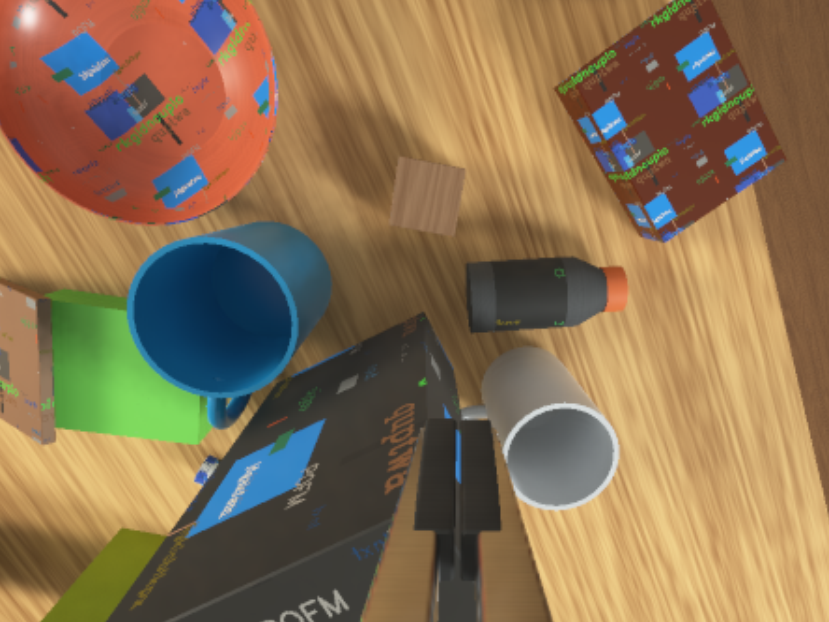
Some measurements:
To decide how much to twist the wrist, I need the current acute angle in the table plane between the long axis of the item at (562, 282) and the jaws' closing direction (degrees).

3 degrees

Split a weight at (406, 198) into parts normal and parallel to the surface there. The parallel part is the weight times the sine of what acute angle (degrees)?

0 degrees

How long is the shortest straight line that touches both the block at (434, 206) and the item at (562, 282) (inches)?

0.8 inches

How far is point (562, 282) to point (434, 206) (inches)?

3.6 inches

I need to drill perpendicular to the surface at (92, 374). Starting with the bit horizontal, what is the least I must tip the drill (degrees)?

90 degrees

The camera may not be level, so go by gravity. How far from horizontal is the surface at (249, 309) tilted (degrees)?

0 degrees

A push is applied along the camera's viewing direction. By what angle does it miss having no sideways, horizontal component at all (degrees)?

13 degrees

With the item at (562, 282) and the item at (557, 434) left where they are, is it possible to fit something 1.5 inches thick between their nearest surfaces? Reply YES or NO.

NO

